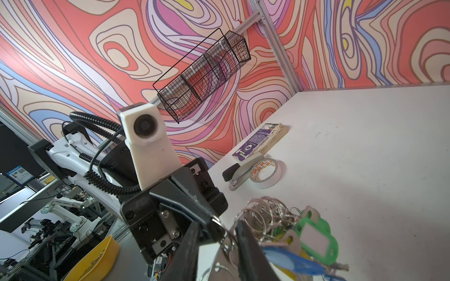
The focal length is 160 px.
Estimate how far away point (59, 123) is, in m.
0.629
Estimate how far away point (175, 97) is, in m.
0.665
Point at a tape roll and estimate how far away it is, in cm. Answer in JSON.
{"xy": [266, 170], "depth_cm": 46.7}
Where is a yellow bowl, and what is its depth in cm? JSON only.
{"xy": [91, 269], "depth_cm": 56.6}
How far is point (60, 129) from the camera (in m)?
0.631
